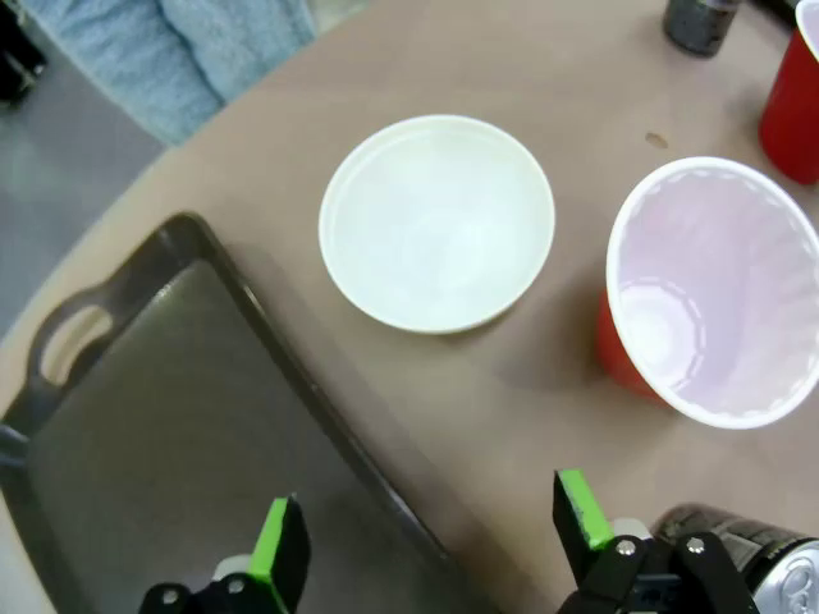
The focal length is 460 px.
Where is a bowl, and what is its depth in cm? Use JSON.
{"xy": [435, 221], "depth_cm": 25.2}
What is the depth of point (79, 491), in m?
0.245
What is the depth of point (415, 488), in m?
0.236
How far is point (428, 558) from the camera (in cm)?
21.2
